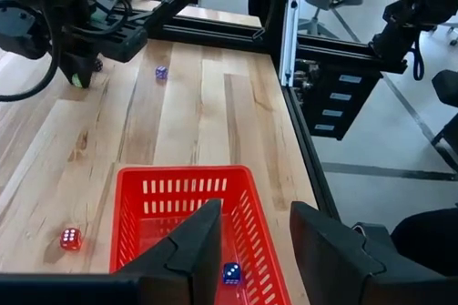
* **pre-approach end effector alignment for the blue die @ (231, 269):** left by 0.8cm, down by 10.9cm
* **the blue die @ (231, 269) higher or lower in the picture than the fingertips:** lower
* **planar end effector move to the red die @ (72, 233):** left by 14.1cm, down by 8.1cm
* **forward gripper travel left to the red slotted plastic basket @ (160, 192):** 14.4cm
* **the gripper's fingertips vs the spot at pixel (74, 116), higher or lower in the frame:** lower
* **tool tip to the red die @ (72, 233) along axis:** 11.4cm
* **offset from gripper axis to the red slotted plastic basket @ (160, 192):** left by 7.2cm, down by 5.7cm
